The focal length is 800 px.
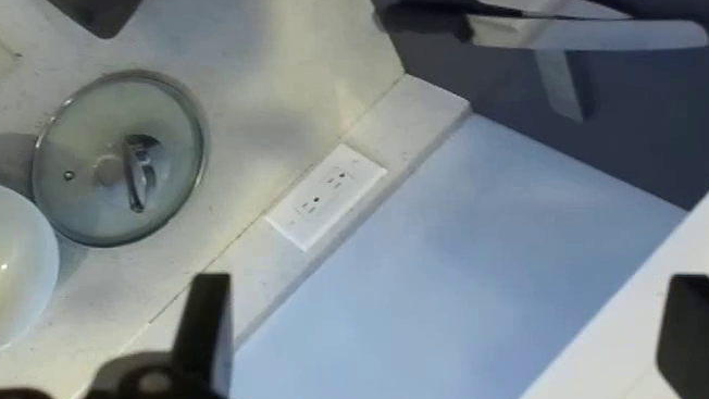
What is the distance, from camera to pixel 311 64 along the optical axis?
82.2 centimetres

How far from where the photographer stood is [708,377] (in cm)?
14.6

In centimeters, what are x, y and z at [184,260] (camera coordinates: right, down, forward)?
(-17.7, 6.3, 81.4)

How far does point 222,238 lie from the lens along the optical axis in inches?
32.86

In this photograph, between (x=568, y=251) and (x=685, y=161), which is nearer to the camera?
(x=685, y=161)

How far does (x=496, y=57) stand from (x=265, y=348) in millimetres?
352

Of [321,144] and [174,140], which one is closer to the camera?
[174,140]

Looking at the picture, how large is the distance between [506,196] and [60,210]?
0.420 meters

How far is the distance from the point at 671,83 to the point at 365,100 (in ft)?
1.226

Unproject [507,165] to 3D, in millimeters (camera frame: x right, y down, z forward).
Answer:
(151, -34, 813)

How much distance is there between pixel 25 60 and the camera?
627 mm

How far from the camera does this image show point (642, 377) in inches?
12.60

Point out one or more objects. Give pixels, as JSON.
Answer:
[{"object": "glass lid", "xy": [117, 160]}]

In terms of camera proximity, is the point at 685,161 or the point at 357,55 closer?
the point at 685,161

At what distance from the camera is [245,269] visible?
2.716 feet

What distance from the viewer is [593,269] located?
0.719m

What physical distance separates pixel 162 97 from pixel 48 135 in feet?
0.353

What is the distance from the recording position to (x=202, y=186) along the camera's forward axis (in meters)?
0.793
